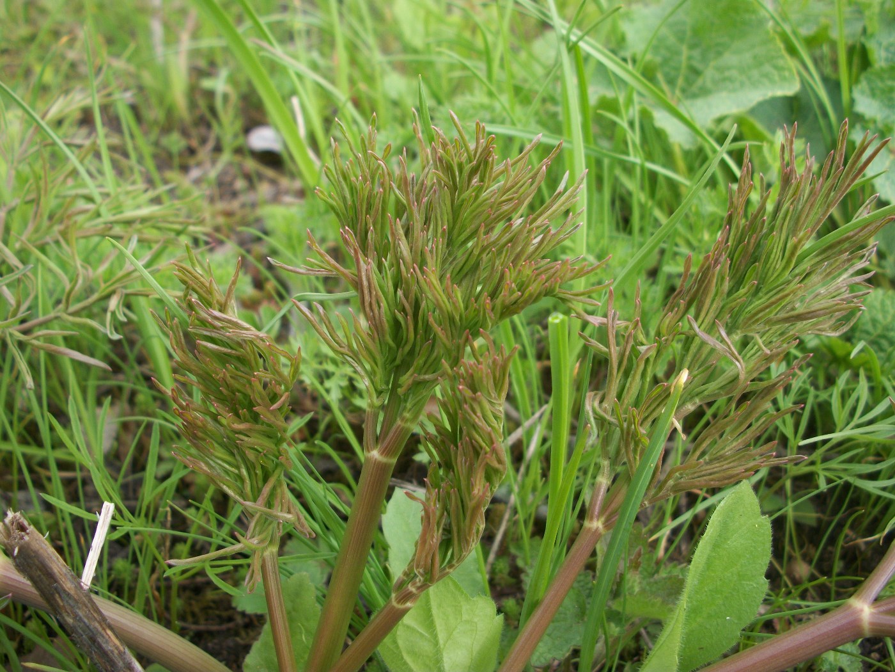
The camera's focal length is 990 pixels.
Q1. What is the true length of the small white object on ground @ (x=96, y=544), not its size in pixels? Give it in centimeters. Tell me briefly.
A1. Approximately 2.5 cm.

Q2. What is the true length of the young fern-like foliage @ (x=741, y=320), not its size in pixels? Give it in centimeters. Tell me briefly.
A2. Approximately 11.1 cm.

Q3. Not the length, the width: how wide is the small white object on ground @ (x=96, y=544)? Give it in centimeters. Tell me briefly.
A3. Approximately 0.3 cm.

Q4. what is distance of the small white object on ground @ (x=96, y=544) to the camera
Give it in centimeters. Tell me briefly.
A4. The depth is 27.1 cm.

